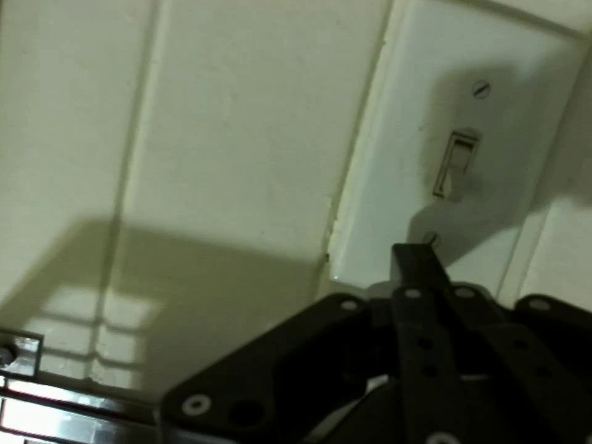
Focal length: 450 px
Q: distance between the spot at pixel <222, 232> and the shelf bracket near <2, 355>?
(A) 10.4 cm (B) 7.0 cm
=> A
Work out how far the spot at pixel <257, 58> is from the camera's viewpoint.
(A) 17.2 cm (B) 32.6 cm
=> A
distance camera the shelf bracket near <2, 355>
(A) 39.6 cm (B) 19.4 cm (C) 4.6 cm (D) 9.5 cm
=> B
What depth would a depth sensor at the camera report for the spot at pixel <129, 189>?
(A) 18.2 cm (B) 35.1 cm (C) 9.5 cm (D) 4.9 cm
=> A
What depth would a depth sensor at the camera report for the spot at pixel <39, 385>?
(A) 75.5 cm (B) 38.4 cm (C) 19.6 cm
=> C
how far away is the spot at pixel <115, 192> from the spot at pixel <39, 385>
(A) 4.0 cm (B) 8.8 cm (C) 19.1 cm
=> B
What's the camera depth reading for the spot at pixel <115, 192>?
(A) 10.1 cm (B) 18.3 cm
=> B
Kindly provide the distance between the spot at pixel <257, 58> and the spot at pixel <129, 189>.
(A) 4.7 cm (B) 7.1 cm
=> B
